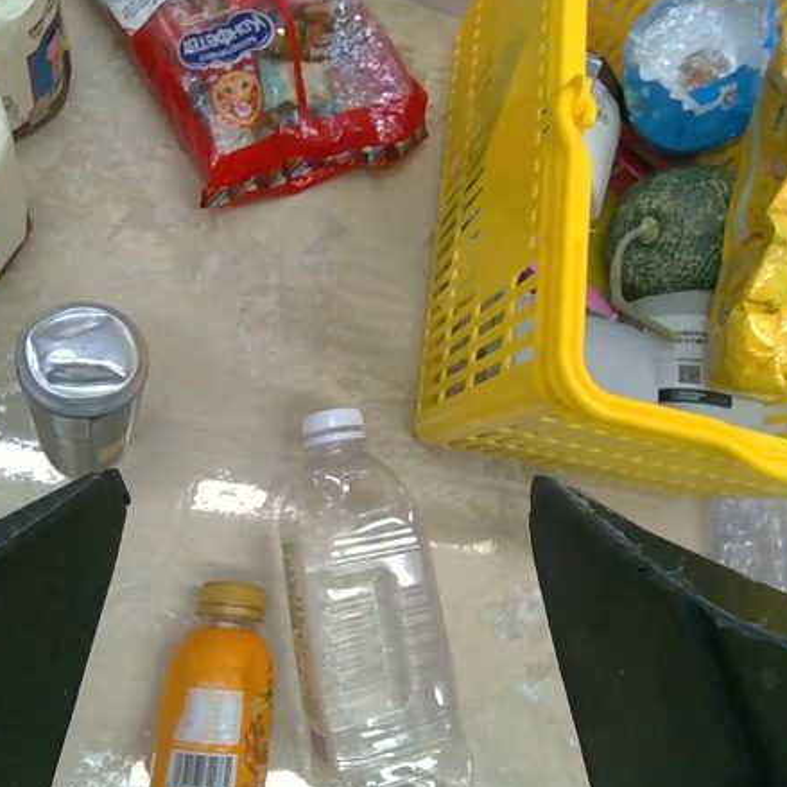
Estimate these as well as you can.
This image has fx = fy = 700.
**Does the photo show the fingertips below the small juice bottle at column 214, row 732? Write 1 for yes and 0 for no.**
0.

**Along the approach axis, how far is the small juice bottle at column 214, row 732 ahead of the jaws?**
About 0.9 inches.

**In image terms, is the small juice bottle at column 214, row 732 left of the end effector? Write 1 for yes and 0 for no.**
1

